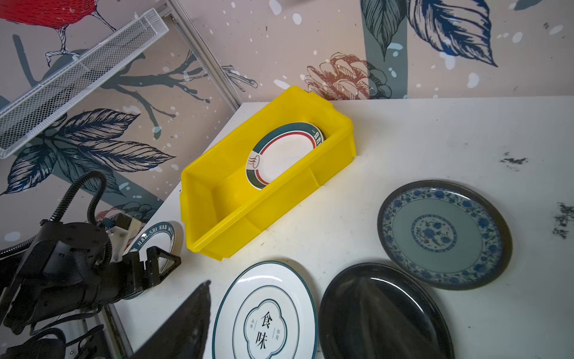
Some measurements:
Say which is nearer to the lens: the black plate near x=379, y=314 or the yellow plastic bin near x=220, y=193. The black plate
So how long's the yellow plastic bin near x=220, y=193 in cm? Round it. 36 cm
